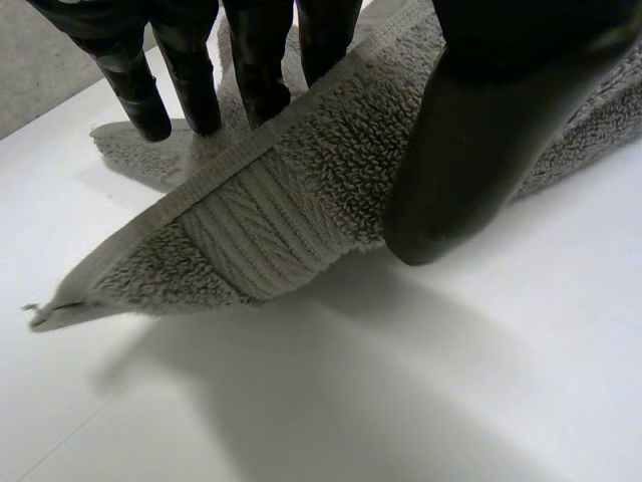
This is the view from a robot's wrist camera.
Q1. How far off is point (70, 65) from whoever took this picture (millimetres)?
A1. 547 mm

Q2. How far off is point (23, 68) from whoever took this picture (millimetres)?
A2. 516 mm

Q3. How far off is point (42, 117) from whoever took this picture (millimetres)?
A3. 536 mm

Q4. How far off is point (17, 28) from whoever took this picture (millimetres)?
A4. 498 mm

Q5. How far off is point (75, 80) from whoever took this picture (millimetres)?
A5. 556 mm

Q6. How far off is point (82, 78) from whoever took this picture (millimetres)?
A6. 560 mm

